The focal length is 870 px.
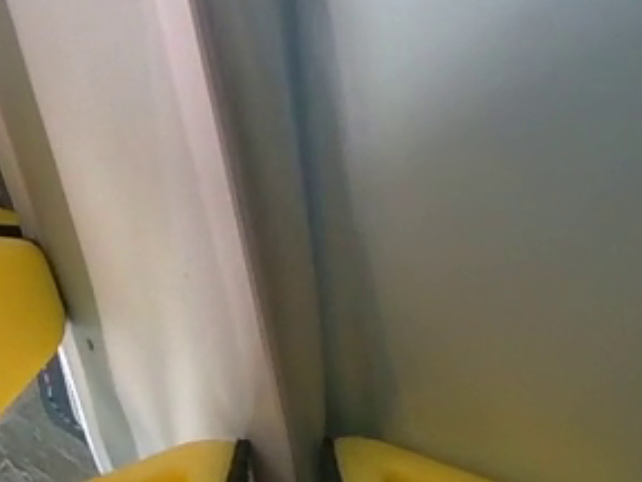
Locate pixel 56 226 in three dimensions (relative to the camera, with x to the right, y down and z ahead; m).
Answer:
(-0.035, -0.002, 0.114)

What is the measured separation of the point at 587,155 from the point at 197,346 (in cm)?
4.9

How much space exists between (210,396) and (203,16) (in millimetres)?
45

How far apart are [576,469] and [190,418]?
1.81 inches

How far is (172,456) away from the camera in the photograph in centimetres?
8.6

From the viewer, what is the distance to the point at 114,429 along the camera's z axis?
12.9 centimetres

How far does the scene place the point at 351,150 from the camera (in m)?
0.077

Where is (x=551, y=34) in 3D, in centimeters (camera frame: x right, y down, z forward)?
(1.6, -1.5, 6.1)

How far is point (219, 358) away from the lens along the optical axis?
0.302 ft

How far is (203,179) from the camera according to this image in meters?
0.080

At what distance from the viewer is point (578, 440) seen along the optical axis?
7.5cm

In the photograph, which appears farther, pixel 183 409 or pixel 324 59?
pixel 183 409

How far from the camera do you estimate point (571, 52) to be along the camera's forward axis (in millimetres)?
61

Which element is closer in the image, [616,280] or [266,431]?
[616,280]

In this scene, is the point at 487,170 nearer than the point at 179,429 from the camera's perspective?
Yes

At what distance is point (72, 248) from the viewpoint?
0.370 ft

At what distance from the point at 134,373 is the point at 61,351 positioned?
0.023 m

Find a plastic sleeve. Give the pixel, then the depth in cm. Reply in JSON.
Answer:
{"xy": [206, 248], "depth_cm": 8.5}
